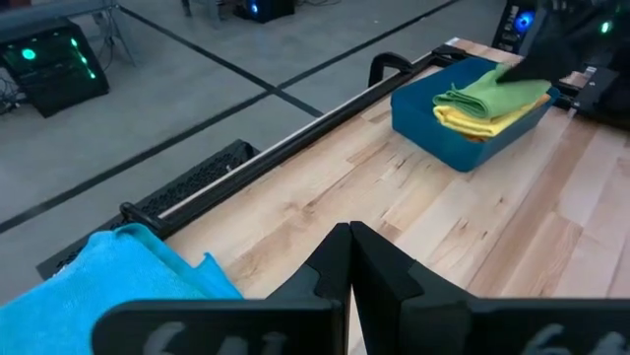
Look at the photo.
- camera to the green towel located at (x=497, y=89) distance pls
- about 47.7 centimetres
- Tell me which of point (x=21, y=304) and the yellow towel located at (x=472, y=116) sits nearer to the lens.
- point (x=21, y=304)
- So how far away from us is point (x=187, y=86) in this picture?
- about 245.3 centimetres
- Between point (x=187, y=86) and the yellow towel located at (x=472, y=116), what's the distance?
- about 241.8 centimetres
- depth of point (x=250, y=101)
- about 228.8 centimetres
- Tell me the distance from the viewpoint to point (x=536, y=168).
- about 51.8 centimetres
